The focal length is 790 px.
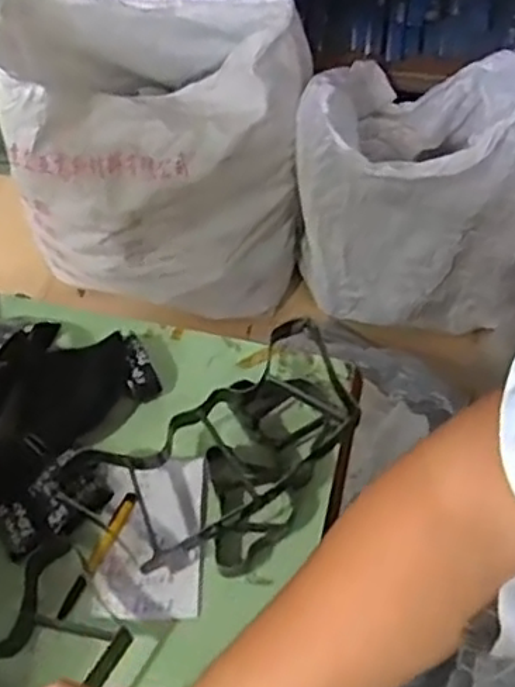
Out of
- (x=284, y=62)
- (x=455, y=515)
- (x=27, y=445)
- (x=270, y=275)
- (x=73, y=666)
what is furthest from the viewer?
(x=270, y=275)

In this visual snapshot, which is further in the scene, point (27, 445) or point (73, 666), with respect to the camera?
point (27, 445)

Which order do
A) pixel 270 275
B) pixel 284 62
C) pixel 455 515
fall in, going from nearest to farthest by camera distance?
pixel 455 515 → pixel 284 62 → pixel 270 275

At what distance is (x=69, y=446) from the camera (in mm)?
864

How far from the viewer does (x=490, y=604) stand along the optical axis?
421 millimetres

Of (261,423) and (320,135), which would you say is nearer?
(261,423)

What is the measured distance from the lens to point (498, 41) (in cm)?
171.2

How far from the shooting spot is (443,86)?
1.573 metres

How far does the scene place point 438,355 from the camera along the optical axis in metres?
1.762

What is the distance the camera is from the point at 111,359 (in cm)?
89.9

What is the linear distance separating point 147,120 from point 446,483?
1.257m

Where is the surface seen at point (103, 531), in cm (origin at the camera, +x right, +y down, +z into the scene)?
(-15.3, 18.4, 80.2)

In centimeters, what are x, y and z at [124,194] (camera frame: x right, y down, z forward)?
(-26.0, -29.0, 151.8)

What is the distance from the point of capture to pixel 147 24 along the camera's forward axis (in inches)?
61.00

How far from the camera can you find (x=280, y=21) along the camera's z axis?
1501 millimetres

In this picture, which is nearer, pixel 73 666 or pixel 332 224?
pixel 73 666

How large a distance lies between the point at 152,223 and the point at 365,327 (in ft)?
1.810

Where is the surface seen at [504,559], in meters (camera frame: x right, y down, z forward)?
(0.124, 0.107, 0.412)

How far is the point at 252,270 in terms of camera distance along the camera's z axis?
70.22 inches

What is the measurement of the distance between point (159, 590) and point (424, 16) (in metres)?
1.337

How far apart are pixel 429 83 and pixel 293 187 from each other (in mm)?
411

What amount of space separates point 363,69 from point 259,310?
0.619m

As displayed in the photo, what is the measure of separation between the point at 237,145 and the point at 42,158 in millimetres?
372
